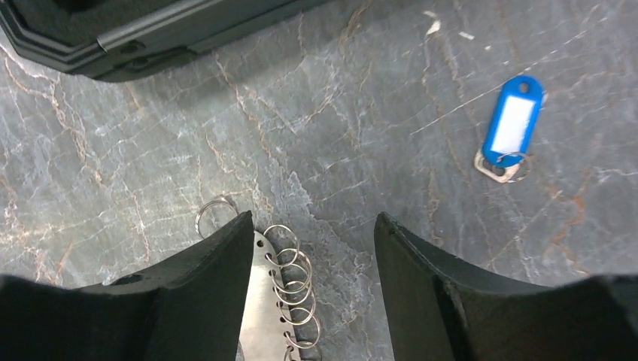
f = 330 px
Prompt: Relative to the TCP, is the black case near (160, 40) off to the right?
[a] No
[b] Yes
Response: [a]

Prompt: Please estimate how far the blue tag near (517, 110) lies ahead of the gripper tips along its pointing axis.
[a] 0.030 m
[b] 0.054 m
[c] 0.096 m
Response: [b]

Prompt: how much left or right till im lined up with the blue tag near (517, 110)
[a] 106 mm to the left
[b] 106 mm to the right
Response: [b]

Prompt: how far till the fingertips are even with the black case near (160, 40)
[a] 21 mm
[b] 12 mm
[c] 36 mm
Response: [c]

